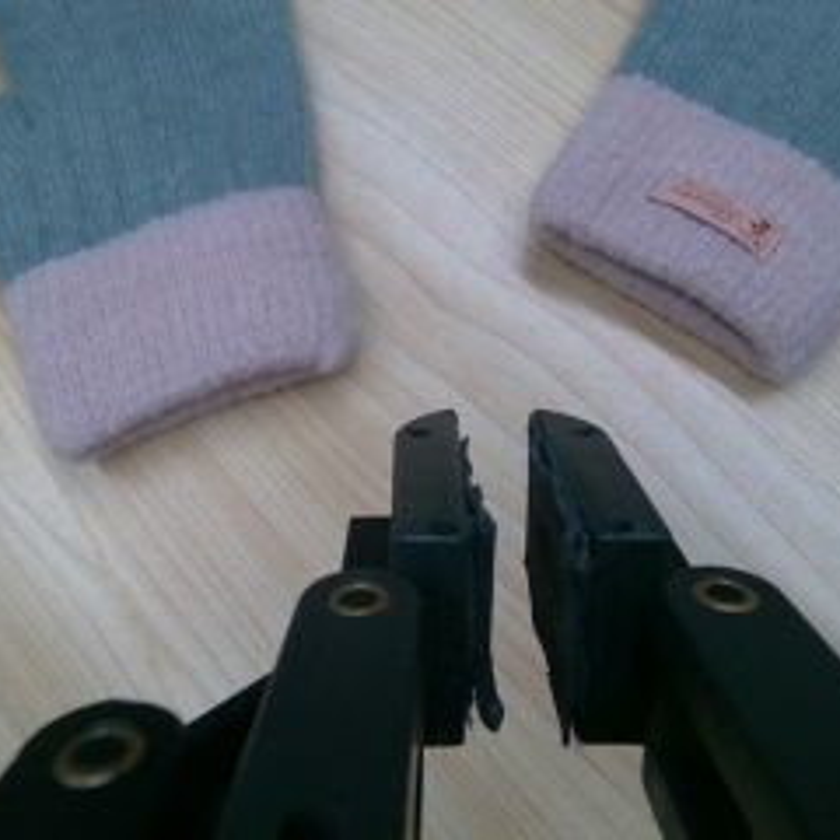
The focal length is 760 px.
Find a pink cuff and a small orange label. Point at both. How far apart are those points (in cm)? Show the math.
Pink cuff: pixel (190, 316), depth ≈ 18.4 cm
Small orange label: pixel (684, 194), depth ≈ 18.8 cm
Difference in the image plane ≈ 12.5 cm
Depth difference = 18.8 - 18.4 = 0.4 cm
Distance = √(difference in the image plane² + depth difference²) = √(12.5² + 0.4²) = 12.5 cm
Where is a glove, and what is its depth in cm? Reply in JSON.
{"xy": [124, 169], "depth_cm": 20.2}
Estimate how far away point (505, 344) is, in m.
0.20
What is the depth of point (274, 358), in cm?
18.0
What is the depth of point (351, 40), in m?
0.23
